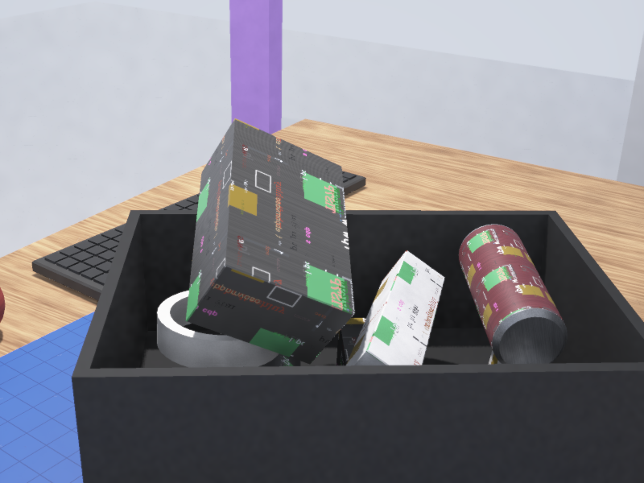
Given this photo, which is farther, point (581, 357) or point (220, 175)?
point (581, 357)

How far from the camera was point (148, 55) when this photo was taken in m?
4.88

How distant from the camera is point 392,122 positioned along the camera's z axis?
3843 millimetres

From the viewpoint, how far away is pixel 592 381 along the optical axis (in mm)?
546

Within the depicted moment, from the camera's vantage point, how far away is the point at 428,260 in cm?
78.5

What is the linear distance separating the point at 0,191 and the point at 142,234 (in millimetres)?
2421

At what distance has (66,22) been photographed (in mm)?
5689

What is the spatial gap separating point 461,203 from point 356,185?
13.9cm

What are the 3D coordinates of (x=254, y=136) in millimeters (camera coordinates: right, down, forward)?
(-52, -81, 664)

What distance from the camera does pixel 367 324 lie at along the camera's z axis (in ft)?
2.16

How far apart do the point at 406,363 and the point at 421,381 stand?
0.170ft

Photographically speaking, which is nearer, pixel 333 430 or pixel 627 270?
pixel 333 430

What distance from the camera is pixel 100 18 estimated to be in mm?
5820

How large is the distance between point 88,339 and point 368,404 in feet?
0.61

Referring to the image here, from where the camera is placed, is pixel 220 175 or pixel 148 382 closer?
pixel 148 382

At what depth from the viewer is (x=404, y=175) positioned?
3.959ft

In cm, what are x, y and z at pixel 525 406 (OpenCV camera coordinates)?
(13.0, 10.5, 55.1)
